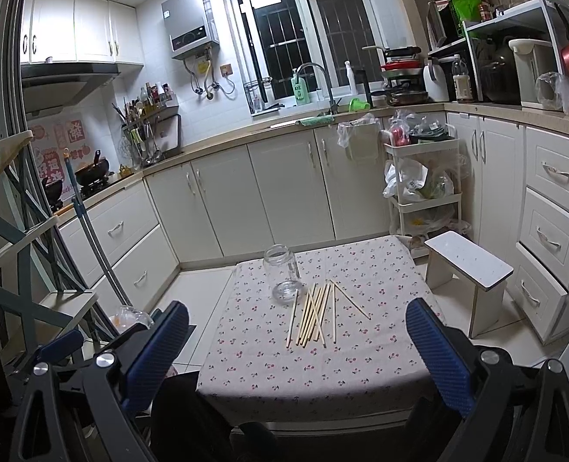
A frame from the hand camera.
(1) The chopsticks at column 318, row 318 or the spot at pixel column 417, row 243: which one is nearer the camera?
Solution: the chopsticks at column 318, row 318
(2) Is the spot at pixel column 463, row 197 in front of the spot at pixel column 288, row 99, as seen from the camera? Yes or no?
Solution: yes
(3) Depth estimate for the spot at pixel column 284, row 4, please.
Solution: ~5.1 feet
